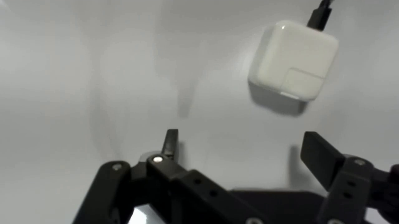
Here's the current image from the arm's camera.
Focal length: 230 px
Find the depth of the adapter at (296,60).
14.6 centimeters
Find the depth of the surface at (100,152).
18.3 centimeters
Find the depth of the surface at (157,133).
18.2 centimeters
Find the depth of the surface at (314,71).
14.8 centimeters
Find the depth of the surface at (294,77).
14.8 centimeters
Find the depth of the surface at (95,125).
17.8 centimeters
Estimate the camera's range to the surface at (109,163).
10.7 centimeters
